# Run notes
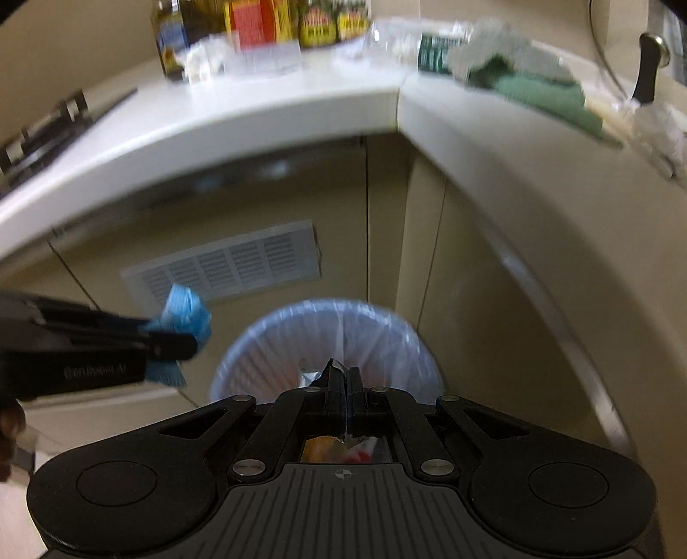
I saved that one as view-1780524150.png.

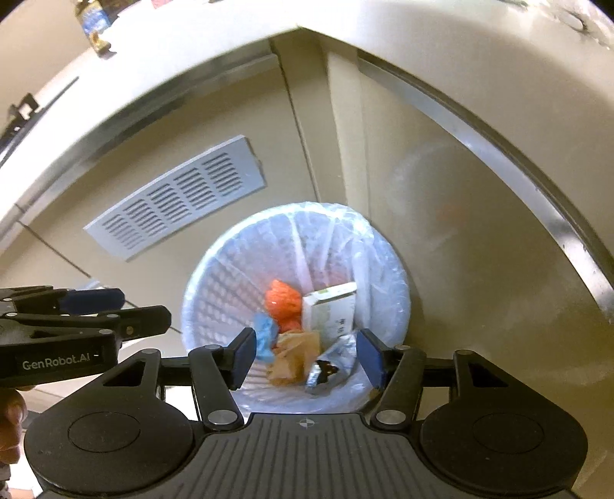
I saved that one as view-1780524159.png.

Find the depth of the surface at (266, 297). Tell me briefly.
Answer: Depth: 42.3 centimetres.
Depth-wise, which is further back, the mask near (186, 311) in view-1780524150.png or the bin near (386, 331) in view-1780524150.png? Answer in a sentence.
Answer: The farther one is the bin.
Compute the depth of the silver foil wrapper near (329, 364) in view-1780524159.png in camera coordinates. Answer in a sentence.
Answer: It's roughly 35.9 centimetres from the lens.
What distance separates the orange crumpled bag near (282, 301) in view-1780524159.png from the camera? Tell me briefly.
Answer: Approximately 41.0 centimetres.
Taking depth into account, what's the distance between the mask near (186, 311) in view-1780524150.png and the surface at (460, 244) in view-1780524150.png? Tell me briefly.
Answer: Approximately 21.9 centimetres.
